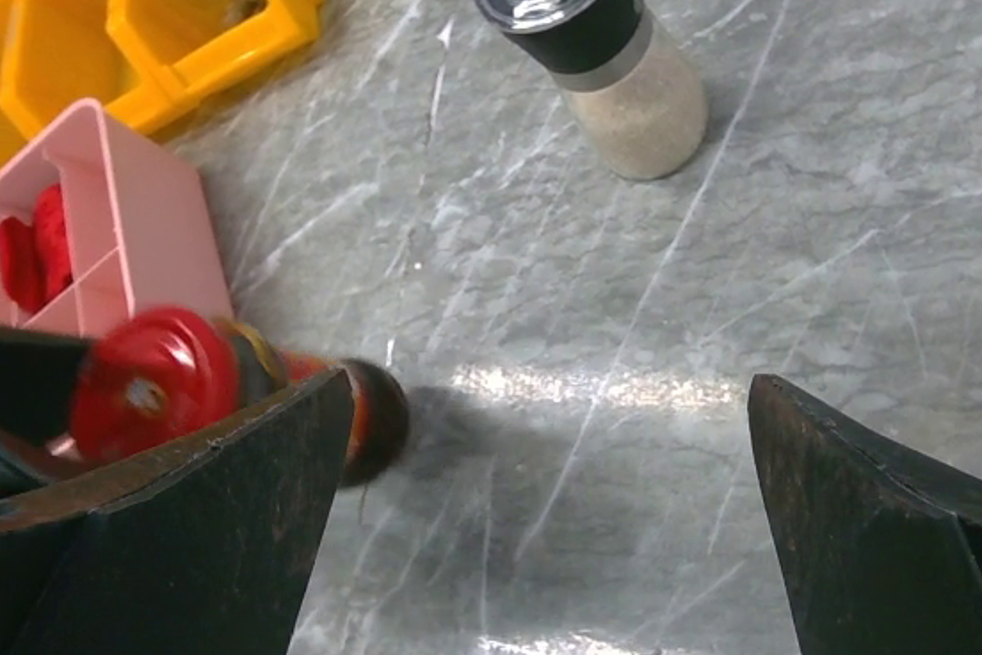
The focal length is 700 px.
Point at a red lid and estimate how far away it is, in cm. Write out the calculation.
Position in the image: (159, 380)
Opposite edges: (71, 410), (230, 347)
Size in the image = √((230 - 71)² + (410 - 347)²) = 171 px
Actual size ≈ 6.0 cm
Distance from the camera = focal length · actual size / size in the image = 700 · 6.0 / 171 = 24.6 cm
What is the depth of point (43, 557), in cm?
6.6
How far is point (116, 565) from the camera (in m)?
0.076
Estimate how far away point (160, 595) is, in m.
0.084
